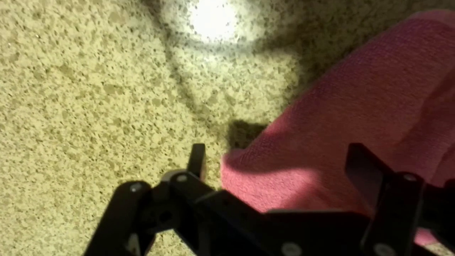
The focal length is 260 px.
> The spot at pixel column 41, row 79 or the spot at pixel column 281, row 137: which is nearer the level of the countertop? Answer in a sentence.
It's the spot at pixel column 41, row 79.
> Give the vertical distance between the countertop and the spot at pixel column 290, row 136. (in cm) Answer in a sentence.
Its height is 2.1cm.
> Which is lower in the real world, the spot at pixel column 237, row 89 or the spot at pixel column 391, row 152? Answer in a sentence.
It's the spot at pixel column 237, row 89.
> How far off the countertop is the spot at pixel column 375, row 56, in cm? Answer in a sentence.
It's 2.0cm up.
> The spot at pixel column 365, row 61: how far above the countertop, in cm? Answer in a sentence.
Its height is 1.9cm.
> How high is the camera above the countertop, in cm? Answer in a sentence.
The camera is at 20.2cm.
